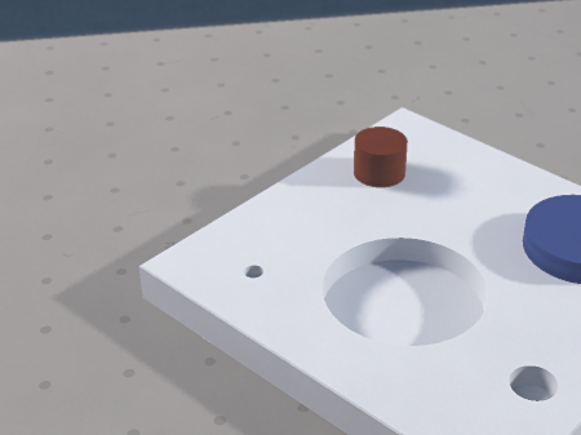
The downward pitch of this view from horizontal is 37°.
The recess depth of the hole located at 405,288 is 1 centimetre.
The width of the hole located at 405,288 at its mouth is 5 centimetres.
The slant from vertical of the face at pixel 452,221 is 90°.
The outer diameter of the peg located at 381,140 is 2 centimetres.
